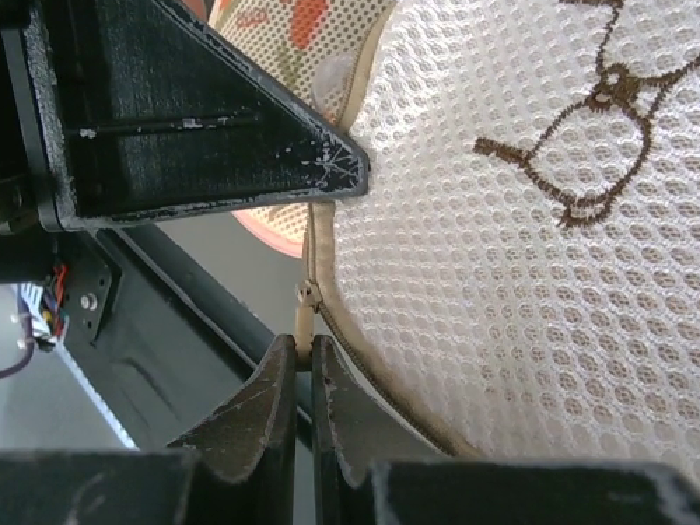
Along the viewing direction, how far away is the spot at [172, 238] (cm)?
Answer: 37.2 cm
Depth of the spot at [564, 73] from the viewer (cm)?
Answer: 12.2 cm
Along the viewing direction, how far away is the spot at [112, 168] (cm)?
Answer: 14.1 cm
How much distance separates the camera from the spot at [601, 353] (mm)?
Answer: 105 mm
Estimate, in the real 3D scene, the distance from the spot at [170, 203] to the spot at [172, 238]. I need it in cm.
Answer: 23.7 cm
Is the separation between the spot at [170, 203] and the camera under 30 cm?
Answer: Yes
